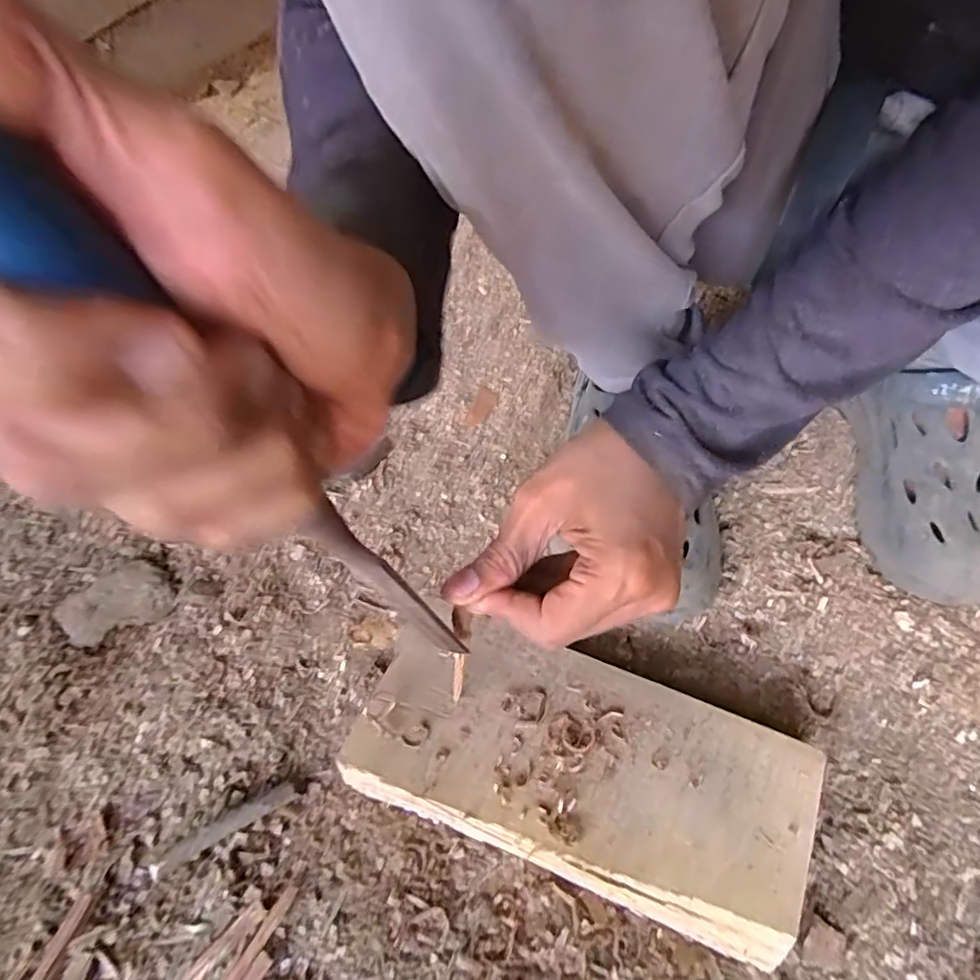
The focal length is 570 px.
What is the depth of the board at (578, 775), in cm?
33.4
